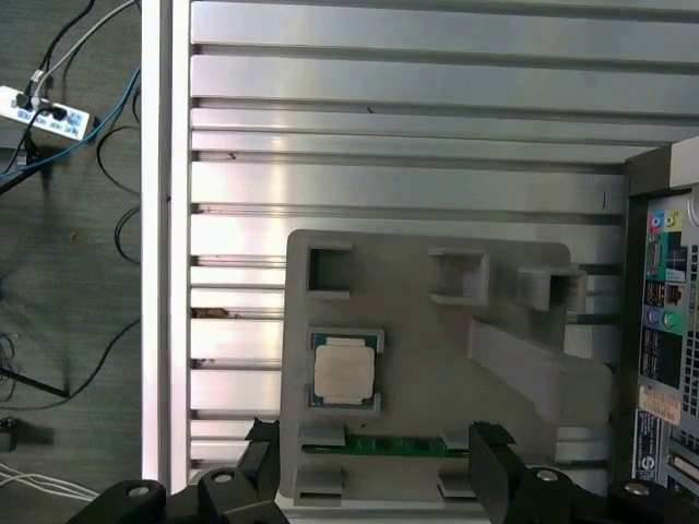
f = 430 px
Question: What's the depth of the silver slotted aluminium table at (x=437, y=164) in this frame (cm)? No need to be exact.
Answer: 33 centimetres

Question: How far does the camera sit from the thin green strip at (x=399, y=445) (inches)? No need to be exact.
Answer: 13 inches

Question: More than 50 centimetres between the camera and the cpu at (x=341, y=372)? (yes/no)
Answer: no

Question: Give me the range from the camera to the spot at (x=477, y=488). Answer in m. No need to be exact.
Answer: 0.14 metres

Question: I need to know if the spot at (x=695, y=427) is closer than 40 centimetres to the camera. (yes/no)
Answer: yes

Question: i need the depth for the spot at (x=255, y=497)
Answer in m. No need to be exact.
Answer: 0.10 metres

